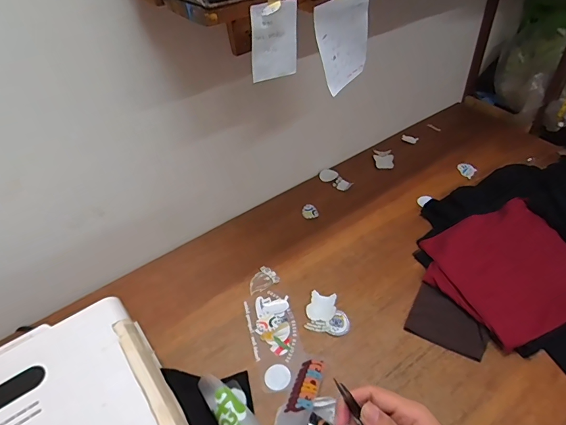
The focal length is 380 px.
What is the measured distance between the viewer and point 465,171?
1.246 meters

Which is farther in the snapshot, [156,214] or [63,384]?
[156,214]

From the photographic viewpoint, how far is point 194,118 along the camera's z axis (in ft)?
3.176

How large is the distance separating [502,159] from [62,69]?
1.284 meters

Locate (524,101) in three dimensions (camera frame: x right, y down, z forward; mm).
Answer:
(902, -414, 1350)

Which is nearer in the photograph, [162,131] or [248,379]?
[248,379]

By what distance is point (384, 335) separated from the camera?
0.846m

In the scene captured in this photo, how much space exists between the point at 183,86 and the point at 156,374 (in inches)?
24.39

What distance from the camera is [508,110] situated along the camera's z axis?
55.65 inches

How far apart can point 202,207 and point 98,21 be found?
19.65 inches

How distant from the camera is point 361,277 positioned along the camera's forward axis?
3.168 ft

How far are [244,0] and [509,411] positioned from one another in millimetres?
861

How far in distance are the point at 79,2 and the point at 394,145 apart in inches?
39.49

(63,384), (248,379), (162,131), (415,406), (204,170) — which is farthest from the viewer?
(204,170)

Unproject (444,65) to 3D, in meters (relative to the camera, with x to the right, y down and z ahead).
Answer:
(0.609, -0.552, 1.380)

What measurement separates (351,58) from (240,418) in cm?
67.4

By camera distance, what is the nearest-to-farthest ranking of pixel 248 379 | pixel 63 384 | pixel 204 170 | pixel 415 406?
pixel 415 406, pixel 63 384, pixel 248 379, pixel 204 170

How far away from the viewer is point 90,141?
34.83 inches

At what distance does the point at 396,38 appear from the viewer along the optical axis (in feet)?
4.222

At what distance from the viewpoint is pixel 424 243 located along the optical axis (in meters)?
1.009

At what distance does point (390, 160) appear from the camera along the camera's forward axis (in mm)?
1293

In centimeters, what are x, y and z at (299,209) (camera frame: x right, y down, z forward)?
(5.2, -0.9, 114.9)

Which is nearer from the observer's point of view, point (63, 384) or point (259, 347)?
point (63, 384)
